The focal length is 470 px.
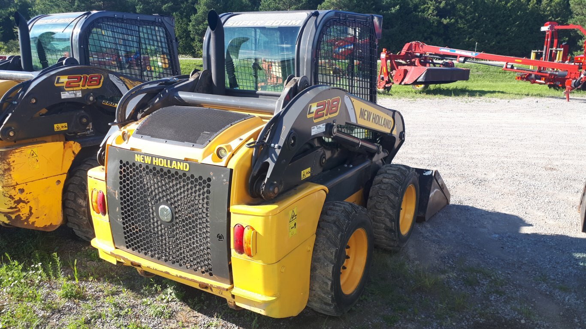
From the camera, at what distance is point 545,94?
16.9 m

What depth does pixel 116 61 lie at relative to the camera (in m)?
5.74

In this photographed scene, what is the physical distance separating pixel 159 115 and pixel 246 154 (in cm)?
89

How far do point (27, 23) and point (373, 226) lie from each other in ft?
15.8

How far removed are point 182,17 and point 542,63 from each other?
110 feet

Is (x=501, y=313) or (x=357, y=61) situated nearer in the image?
(x=501, y=313)

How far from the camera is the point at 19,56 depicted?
261 inches

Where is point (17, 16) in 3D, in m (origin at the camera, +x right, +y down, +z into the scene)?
(-3.18, -1.71, 5.41)

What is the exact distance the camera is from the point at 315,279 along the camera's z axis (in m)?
3.28

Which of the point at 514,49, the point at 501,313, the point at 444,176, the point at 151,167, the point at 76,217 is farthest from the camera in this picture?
the point at 514,49

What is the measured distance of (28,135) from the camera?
433 centimetres

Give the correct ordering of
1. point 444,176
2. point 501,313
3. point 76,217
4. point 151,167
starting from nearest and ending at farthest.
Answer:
point 151,167 → point 501,313 → point 76,217 → point 444,176

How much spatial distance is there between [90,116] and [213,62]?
169 cm

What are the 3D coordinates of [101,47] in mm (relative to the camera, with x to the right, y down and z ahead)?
(-2281, -1389, 5566)

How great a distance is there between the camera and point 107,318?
11.6ft

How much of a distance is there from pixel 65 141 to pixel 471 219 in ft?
15.1

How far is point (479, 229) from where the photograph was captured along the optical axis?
211 inches

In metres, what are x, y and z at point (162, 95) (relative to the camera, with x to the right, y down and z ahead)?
(-1.09, -0.57, 3.90)

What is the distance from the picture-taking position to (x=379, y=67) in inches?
875

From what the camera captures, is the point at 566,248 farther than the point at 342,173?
Yes

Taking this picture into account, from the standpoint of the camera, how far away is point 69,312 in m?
3.63

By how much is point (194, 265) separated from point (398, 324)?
161cm

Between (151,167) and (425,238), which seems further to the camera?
(425,238)
